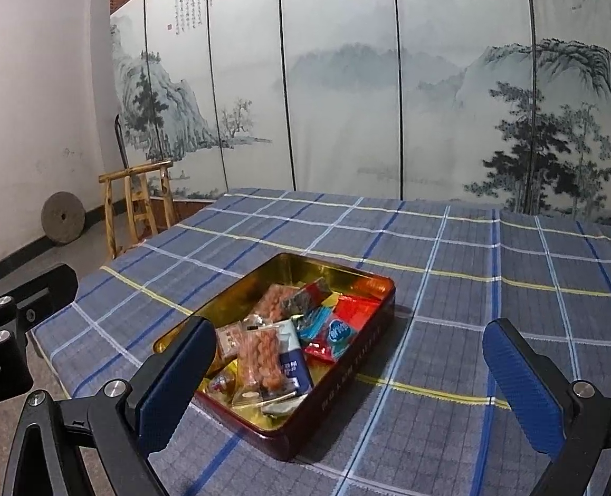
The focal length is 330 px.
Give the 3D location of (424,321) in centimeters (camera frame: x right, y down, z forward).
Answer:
(14.1, 9.1, 36.7)

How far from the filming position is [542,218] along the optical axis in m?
0.561

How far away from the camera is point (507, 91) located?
2.778ft

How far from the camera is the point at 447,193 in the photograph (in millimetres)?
1138

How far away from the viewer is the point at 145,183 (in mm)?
1391

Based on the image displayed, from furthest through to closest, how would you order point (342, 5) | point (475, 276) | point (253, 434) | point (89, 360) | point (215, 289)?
point (342, 5) > point (215, 289) > point (475, 276) > point (89, 360) > point (253, 434)

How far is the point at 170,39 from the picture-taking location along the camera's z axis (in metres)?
1.448

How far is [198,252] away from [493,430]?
1.802ft

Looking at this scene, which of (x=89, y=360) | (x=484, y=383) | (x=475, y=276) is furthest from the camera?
(x=475, y=276)

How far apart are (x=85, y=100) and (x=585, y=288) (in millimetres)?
3562

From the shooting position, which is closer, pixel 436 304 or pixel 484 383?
pixel 484 383

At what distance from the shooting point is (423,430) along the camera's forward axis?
240 millimetres

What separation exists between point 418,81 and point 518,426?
111.8 centimetres

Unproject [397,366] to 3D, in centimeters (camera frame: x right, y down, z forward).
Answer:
(9.3, 12.5, 31.5)

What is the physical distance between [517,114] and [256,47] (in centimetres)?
113.0

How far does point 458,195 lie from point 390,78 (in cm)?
51.1

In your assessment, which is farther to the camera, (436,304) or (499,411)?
(436,304)

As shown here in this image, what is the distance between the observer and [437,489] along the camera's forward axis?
7.32 inches

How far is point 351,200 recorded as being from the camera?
0.759 metres

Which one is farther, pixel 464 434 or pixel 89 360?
pixel 89 360

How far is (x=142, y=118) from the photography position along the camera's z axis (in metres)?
1.816

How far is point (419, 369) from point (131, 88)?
225.5cm

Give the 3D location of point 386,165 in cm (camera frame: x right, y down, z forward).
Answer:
(31.4, -32.2, 121.7)
